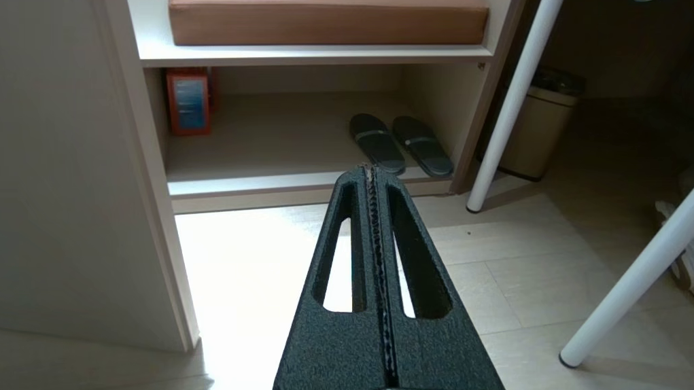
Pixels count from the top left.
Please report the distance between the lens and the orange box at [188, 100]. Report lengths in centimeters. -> The range from the camera to the orange box at [188, 100] is 116.3 centimeters.
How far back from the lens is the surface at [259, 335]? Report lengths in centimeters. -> The surface at [259, 335] sits 88.1 centimeters from the camera.
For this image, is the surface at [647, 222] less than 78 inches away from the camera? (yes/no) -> Yes.
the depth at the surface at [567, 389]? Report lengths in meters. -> The distance from the camera to the surface at [567, 389] is 0.863 meters.
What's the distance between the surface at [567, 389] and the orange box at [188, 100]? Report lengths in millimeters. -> Straight-line distance, the surface at [567, 389] to the orange box at [188, 100]: 1111 millimeters.
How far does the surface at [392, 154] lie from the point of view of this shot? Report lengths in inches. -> The distance from the camera to the surface at [392, 154] is 49.5 inches.
